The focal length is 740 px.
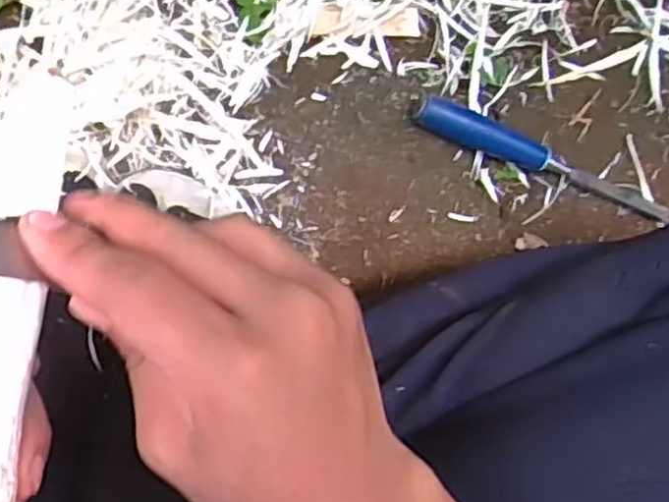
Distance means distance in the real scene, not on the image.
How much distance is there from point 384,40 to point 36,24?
0.242 metres

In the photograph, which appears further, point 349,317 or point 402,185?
point 402,185

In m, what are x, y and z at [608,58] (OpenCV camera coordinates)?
(0.217, -0.152, 0.591)

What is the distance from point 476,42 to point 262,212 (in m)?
0.206

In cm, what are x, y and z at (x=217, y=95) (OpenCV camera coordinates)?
(-8.5, -11.3, 54.1)

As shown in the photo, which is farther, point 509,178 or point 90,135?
point 509,178

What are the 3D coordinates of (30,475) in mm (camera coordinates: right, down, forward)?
(-92, 68, 225)

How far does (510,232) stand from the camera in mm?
570

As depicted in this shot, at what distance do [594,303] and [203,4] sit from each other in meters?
0.354

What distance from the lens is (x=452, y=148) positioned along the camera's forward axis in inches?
22.14

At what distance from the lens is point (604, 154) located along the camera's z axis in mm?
589

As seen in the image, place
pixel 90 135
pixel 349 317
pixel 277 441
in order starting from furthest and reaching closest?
pixel 90 135, pixel 349 317, pixel 277 441

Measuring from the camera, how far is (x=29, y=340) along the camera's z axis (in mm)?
223

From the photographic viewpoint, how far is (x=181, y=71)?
509mm

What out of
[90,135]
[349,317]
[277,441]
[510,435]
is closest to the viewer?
[277,441]

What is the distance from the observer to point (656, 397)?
1.057 ft

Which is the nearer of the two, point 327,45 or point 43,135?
point 43,135

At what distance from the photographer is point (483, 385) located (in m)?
0.358

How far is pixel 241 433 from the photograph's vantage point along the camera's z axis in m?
0.202

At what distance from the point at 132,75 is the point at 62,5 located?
6.6 centimetres

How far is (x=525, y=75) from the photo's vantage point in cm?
57.5

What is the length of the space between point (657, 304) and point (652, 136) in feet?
1.028

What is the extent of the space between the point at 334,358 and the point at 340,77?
36.0 cm
